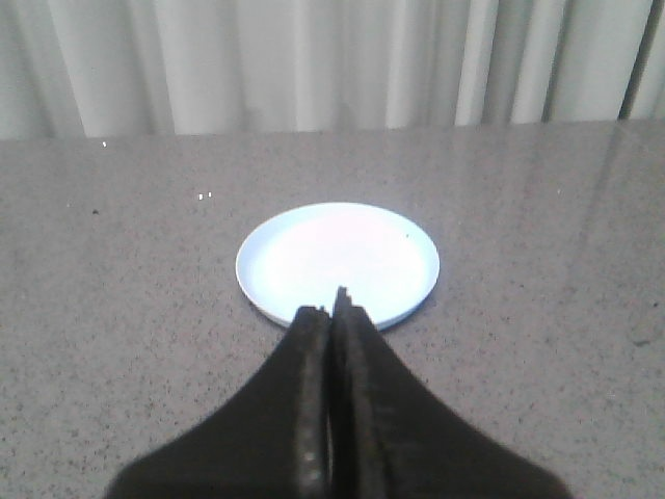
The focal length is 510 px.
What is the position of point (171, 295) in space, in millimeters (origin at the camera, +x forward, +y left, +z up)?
(460, 145, -62)

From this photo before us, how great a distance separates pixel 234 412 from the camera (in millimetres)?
74

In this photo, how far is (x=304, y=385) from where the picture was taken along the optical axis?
0.082m

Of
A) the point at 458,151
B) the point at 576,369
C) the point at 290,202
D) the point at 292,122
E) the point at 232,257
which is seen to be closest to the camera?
the point at 576,369

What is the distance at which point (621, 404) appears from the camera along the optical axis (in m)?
0.353

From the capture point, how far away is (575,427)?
340 mm

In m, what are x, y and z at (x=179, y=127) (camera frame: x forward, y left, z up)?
(0.751, 0.226, 0.146)

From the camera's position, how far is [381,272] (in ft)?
1.568

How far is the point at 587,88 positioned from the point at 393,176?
0.348 meters

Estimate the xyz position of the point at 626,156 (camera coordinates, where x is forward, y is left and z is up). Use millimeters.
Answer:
(656, -374, 89)

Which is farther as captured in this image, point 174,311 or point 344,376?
point 174,311

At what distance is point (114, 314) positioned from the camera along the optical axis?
441mm

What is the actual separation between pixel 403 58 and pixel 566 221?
31.2cm

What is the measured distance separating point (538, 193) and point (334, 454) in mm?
548

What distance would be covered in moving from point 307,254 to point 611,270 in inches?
11.12

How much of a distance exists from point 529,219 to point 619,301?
0.440 feet

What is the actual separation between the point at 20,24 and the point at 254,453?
0.794 meters

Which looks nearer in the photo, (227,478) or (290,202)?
(227,478)

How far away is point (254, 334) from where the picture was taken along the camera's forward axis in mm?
419

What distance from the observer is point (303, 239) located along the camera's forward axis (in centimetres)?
52.1

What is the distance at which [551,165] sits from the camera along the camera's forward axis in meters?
0.643

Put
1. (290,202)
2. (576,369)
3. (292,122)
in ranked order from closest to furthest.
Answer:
1. (576,369)
2. (290,202)
3. (292,122)

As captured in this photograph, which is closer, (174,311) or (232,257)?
(174,311)
